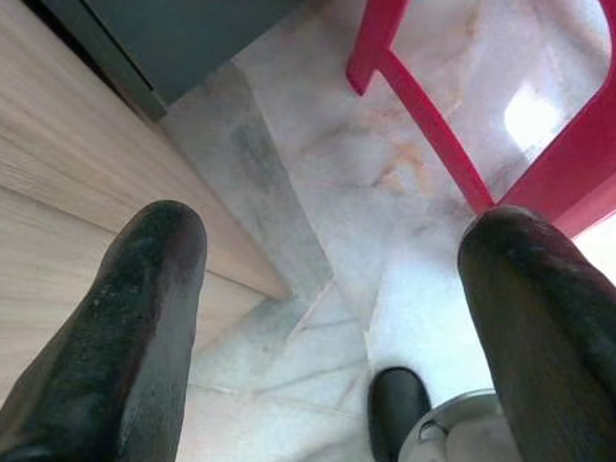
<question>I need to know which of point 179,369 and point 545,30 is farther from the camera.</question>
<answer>point 545,30</answer>
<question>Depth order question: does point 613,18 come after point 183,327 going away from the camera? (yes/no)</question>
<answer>Yes</answer>
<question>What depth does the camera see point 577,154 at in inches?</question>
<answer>14.8</answer>
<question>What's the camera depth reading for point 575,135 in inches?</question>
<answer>14.5</answer>
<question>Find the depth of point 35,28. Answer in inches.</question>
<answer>12.0</answer>
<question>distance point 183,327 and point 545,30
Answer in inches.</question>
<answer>31.2</answer>
